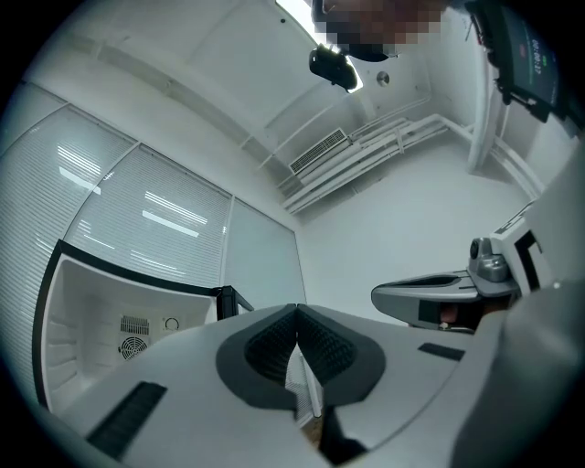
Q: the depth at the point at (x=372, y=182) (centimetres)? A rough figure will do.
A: 193 centimetres
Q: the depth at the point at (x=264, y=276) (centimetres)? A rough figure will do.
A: 133 centimetres
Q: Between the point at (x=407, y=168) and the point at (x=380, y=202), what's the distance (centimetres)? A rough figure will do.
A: 75 centimetres
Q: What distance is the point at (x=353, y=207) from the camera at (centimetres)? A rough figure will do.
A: 198 centimetres
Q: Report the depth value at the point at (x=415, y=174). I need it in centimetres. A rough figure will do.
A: 154 centimetres
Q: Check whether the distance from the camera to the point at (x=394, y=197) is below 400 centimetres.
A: yes
